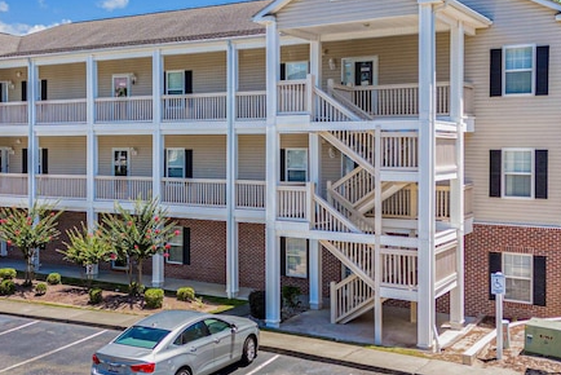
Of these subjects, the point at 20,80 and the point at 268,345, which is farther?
the point at 20,80

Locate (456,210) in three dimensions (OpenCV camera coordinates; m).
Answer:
(4.72, 0.60, 18.53)

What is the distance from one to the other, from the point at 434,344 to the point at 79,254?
11331 millimetres

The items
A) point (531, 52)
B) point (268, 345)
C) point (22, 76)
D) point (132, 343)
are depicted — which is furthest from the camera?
point (22, 76)

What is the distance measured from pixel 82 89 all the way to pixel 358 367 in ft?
55.9

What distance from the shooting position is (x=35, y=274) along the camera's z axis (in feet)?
81.9

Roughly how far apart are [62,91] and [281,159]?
1043 centimetres

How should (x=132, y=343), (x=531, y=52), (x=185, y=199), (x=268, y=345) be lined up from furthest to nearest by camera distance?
(x=185, y=199) → (x=531, y=52) → (x=268, y=345) → (x=132, y=343)

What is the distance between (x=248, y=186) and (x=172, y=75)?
5.83 meters

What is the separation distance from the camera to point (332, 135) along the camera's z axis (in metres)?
18.4

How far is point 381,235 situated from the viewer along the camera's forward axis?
17.2 metres

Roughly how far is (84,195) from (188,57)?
21.1 feet

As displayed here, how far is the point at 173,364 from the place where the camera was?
12795 millimetres

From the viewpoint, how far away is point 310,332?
17837 mm

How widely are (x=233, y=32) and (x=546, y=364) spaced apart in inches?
527

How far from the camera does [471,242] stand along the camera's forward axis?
2029 centimetres

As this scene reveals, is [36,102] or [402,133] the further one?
[36,102]

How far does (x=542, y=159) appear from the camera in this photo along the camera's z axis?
19.5 m

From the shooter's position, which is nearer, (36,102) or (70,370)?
(70,370)

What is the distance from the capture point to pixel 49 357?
51.9 ft

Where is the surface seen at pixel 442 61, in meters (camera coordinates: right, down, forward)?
(4.76, -3.71, 20.03)

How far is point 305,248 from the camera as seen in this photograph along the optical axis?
73.4ft

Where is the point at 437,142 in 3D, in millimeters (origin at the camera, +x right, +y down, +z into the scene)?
(3961, -1137, 17329)
